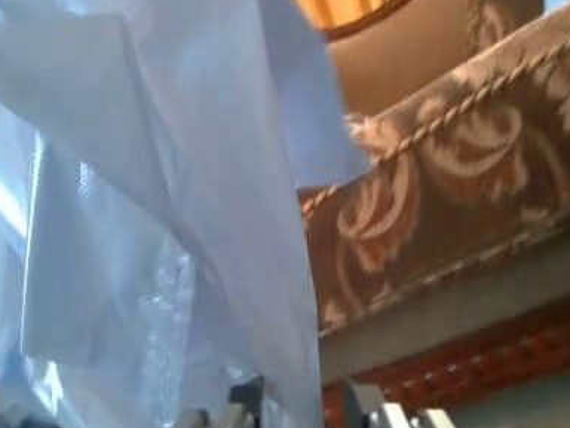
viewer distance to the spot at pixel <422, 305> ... 82.0 cm
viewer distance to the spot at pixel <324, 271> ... 78.3 cm
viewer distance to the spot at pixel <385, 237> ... 75.3 cm
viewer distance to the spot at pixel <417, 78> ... 153.0 cm
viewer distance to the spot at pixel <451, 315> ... 81.3 cm
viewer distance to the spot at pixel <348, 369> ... 88.0 cm
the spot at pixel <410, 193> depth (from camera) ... 74.0 cm
